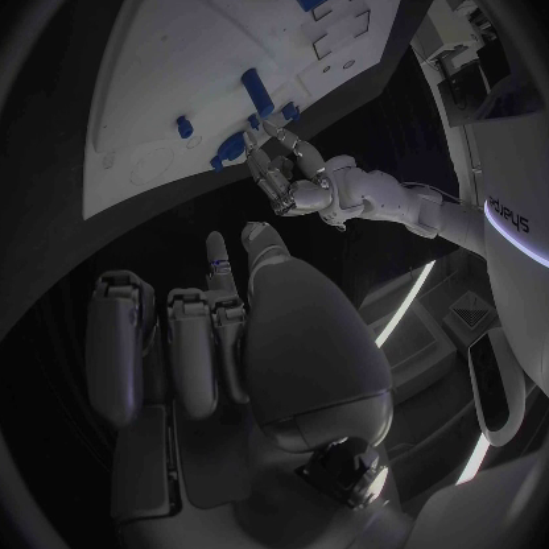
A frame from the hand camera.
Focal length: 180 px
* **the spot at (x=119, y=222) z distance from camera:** 21.7 centimeters
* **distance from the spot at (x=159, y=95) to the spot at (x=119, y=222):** 22.2 centimeters
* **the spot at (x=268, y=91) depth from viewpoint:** 18.8 centimeters
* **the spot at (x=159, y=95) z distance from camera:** 8.2 centimeters
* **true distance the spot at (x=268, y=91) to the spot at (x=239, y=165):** 26.9 centimeters
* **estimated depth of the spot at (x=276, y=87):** 18.9 centimeters
